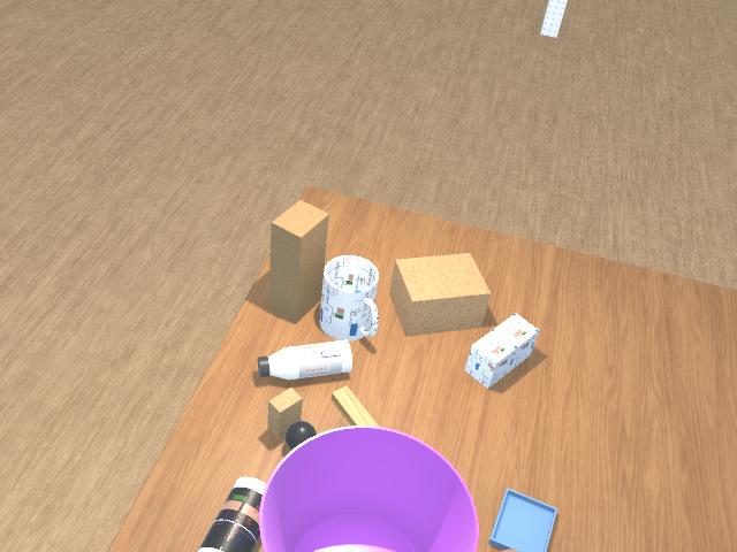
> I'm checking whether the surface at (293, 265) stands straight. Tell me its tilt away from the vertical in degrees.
0
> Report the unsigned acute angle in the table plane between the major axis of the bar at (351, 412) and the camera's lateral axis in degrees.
56
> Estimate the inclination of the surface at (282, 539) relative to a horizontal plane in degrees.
75
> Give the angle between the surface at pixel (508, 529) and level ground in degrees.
0
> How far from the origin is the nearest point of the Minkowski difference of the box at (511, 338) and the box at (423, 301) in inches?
1.7
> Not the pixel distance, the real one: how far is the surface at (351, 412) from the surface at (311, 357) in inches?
3.8
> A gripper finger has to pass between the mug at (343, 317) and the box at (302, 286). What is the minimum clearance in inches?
0.7
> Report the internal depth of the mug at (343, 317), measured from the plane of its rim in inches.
4.1
